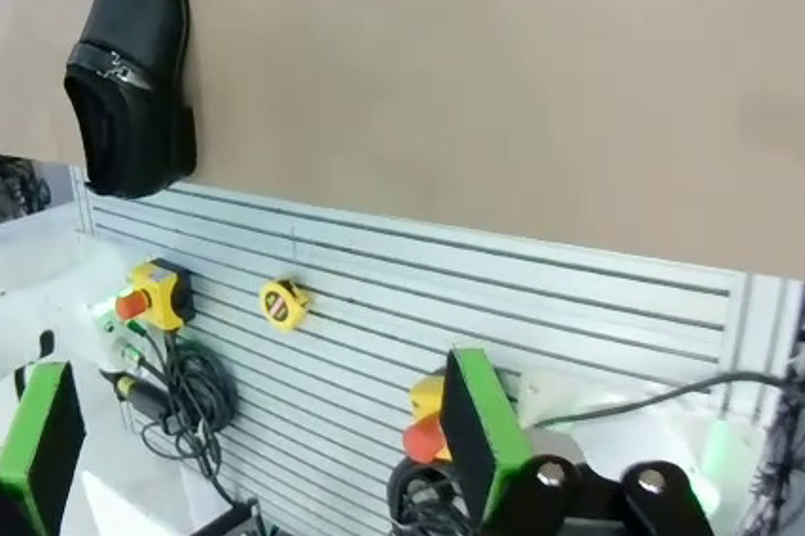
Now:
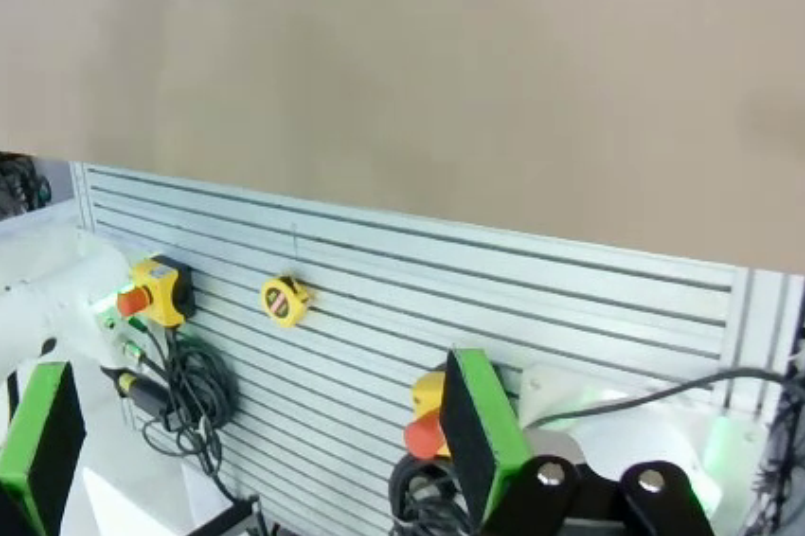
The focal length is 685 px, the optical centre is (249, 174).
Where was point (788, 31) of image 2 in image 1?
[786, 36]
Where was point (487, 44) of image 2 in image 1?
[486, 49]
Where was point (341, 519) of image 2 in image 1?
[340, 522]
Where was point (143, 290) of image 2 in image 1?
[141, 294]
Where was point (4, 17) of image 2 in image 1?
[4, 21]
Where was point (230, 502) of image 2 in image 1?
[229, 505]
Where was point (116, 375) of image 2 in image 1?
[115, 379]
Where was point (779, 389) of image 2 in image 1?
[777, 392]
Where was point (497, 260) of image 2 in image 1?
[495, 264]
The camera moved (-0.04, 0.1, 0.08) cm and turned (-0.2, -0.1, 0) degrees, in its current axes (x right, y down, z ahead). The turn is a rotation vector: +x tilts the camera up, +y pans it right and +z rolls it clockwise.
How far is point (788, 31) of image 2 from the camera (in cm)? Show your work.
Match in image 1: (786, 36)
Lens distortion: too large to triangulate
Depth by eye ≈ 26.5 cm
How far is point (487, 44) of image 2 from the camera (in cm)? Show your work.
Match in image 1: (486, 49)
Lens distortion: too large to triangulate
Depth by eye ≈ 40.2 cm
